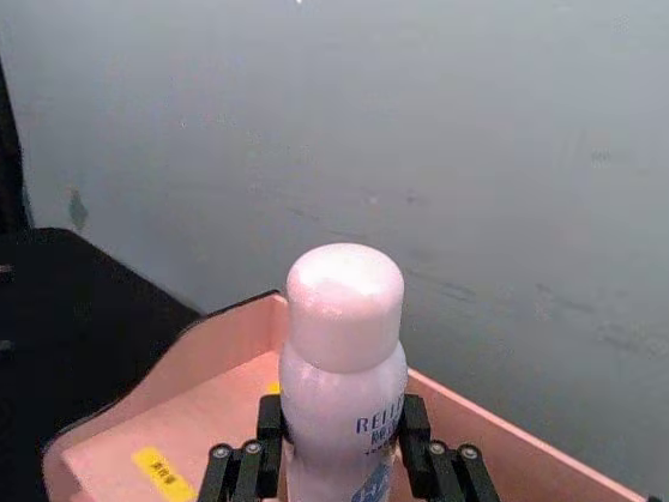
Could you estimate how far the point at (174, 448) is from the camera? ~293 mm
What's the range from the camera to the point at (212, 415)? ~324 mm
Compare the depth of the point at (168, 333) and the point at (60, 157); which is closer to the camera? the point at (168, 333)
Compare the point at (330, 389) with the point at (124, 54): which one is closer to the camera? the point at (330, 389)
the camera and the point at (137, 333) more than 200 mm apart? Answer yes or no. yes
